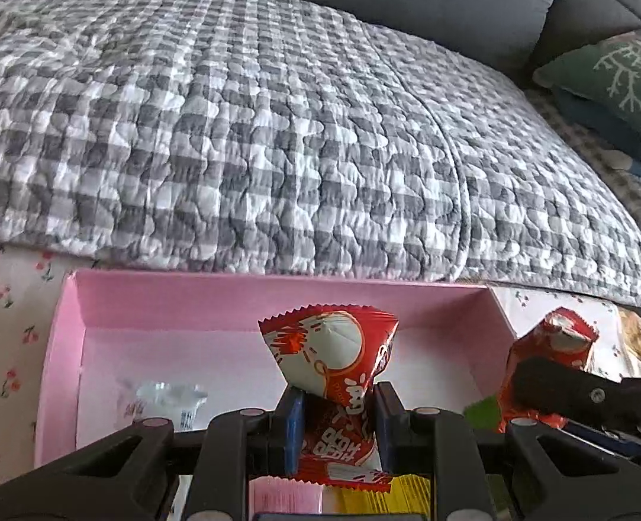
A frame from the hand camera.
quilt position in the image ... (224, 125)
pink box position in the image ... (64, 338)
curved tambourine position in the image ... Not found.
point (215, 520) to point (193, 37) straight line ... 43.4 cm.
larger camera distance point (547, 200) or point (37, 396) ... Point (547, 200).
